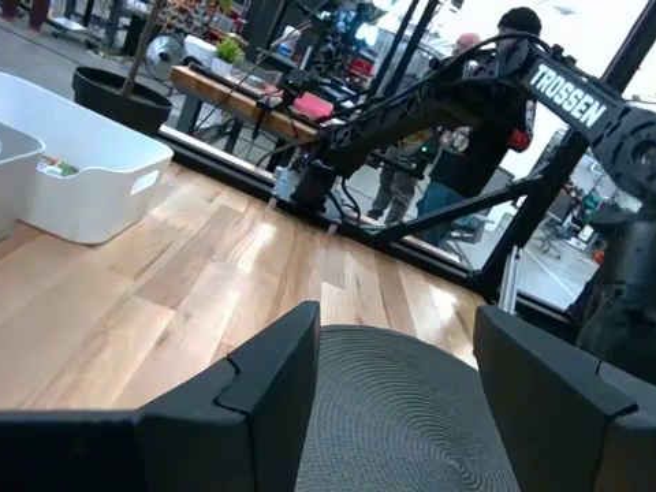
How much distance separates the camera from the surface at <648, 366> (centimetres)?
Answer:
25.1cm.
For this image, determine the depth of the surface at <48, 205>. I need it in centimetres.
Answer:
40.9cm.
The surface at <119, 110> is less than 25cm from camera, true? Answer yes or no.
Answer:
No.
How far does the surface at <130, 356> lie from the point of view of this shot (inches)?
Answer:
13.0in.
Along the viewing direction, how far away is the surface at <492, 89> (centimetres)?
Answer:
48.5cm.
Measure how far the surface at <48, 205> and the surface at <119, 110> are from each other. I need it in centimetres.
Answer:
21.1cm.
